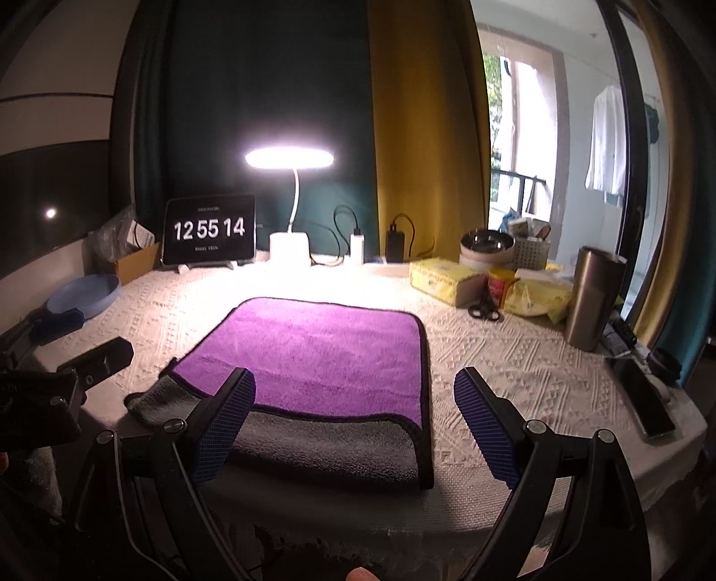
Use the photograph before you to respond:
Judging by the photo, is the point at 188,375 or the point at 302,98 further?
the point at 302,98

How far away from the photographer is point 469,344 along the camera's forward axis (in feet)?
1.19

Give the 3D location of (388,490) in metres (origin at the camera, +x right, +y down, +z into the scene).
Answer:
(0.024, 0.148, 0.165)

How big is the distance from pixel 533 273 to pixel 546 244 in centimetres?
16.0

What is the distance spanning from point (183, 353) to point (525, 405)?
0.43m

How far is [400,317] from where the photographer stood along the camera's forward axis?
1.400ft

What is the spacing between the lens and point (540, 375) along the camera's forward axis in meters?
0.28

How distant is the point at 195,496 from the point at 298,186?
60.6 cm

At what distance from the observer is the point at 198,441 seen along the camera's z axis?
0.06 meters

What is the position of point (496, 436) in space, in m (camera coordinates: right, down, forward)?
(0.046, 0.047, 0.072)

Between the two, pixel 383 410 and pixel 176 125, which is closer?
pixel 383 410

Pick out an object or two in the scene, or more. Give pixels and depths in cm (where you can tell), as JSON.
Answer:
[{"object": "tablet clock", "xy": [209, 232], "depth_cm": 61.0}, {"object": "phone", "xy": [644, 400]}, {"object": "steel tumbler", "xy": [590, 303], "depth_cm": 29.6}, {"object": "lit desk lamp", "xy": [289, 158], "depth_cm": 45.2}]

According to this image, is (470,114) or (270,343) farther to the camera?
(470,114)

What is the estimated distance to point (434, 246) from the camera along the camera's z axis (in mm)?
644

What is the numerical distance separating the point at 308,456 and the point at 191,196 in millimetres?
742

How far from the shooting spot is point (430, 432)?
22.3 centimetres

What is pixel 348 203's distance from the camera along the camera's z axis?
62.8cm

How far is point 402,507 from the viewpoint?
6.14 inches
